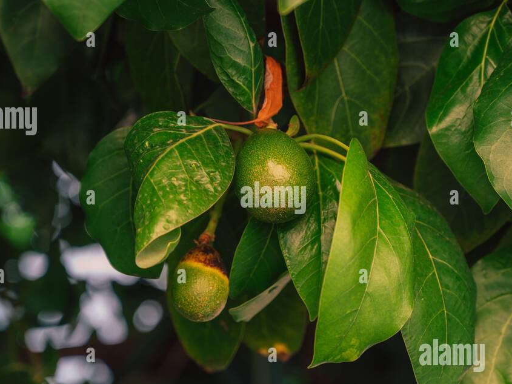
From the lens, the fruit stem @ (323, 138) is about 597 mm away.
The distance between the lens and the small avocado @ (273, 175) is 550 mm.
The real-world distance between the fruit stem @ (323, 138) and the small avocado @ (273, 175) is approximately 59 mm.
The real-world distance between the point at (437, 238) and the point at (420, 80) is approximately 127 mm.
